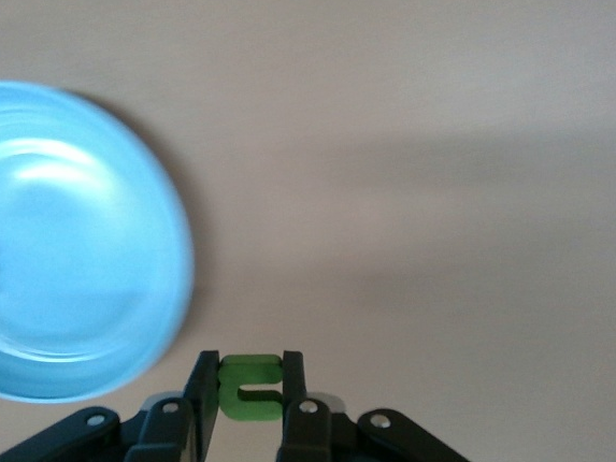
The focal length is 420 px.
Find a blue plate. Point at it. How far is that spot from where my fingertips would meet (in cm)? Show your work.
Where the fingertips would meet: at (249, 390), depth ≈ 16.4 cm
Blue plate: at (60, 255), depth ≈ 26.9 cm
Forward = object depth - fingertip depth = 26.9 - 16.4 = 10.5 cm
Right of the fingertips ≈ -12.9 cm
Down from the fingertips ≈ -4.8 cm
Straight-line distance = √(forward² + right² + down²) = √(10.5² + (-12.9)² + (-4.8)²) = 17.3 cm
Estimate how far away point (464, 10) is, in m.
0.234
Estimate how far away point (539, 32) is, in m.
0.236
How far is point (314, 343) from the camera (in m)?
0.282
